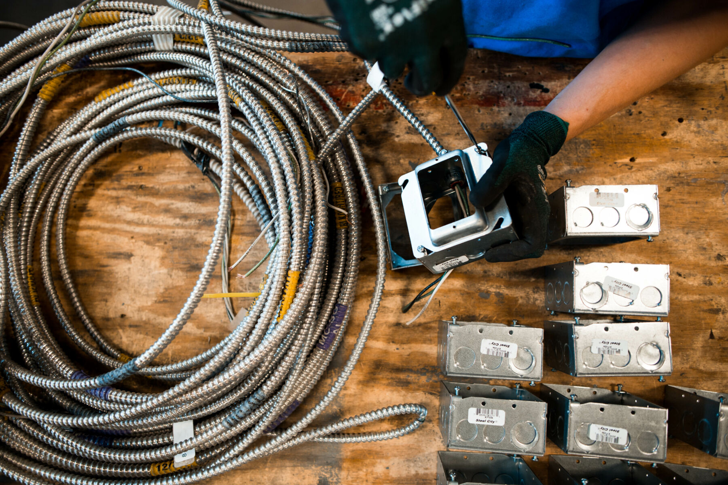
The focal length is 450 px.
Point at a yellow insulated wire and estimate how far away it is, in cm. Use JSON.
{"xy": [232, 295], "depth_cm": 48.5}
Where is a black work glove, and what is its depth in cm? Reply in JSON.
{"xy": [523, 182], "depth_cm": 45.1}
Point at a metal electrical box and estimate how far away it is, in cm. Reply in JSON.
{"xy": [450, 229], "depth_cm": 44.7}
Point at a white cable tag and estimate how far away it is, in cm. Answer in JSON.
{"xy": [181, 436], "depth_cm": 50.0}
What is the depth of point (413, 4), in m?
0.336
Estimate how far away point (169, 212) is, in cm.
58.3
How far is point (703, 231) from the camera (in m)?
0.547
